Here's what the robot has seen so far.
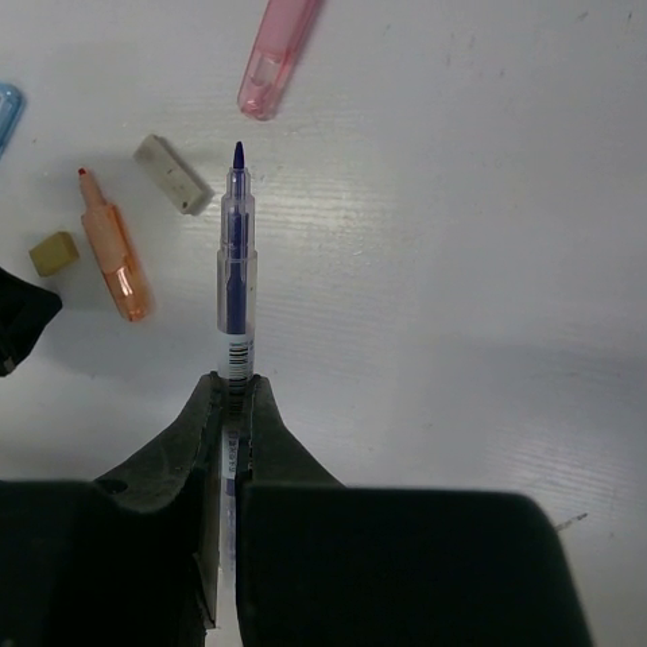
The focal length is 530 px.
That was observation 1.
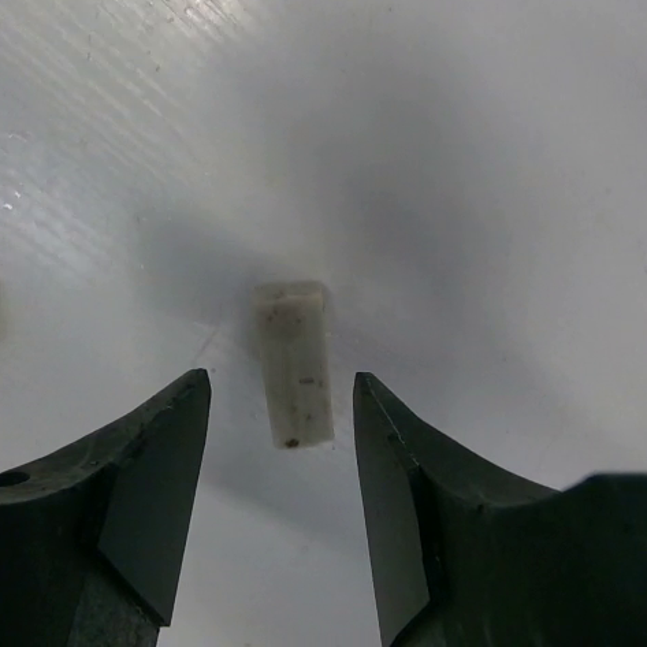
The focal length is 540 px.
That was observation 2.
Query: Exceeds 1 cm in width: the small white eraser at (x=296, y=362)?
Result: yes
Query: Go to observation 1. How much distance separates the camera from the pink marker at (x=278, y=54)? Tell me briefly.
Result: 30.5 cm from the camera.
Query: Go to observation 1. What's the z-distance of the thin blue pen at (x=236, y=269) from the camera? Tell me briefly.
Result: Close to 12.1 cm.
